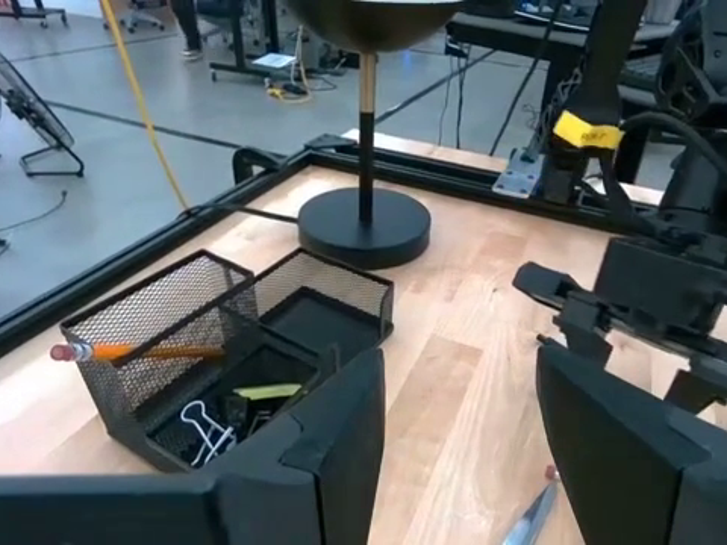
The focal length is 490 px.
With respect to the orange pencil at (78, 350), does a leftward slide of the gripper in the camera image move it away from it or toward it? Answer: toward it
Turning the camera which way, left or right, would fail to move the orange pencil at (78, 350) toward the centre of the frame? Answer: right
